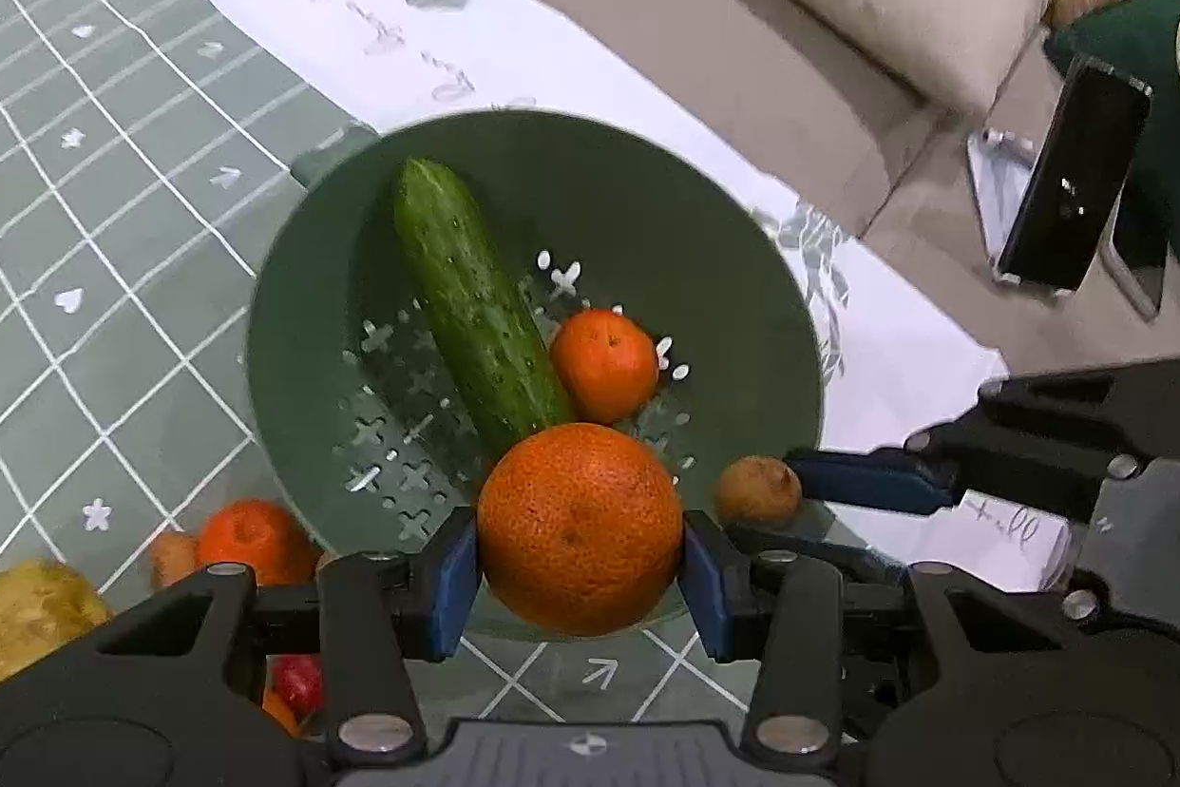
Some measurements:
In the camera image, which one lacks the other on its left side: the small brown fruit at (x=759, y=489) or the cucumber? Answer: The cucumber.
Would sliding the red fruit at (x=295, y=673) a little rightward in the image bring it nearer to the phone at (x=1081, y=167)? Answer: Yes.
Hit the phone from its right side, as seen in the image: would it move toward the picture's middle? Answer: Yes.
A snug case is made for the small brown fruit at (x=759, y=489) and another for the phone. Which case should the gripper reach for to store the small brown fruit at (x=759, y=489), the smaller box or the bigger box? Answer: The smaller box.
Is the arm more likely to bump nearby things while moving the small brown fruit at (x=759, y=489) than while moving the phone? Answer: No.
Imagine wiping the image blank with a sideways stroke beginning at the right border. Does the red fruit at (x=295, y=673) vanish ahead of the centre point? Answer: No.
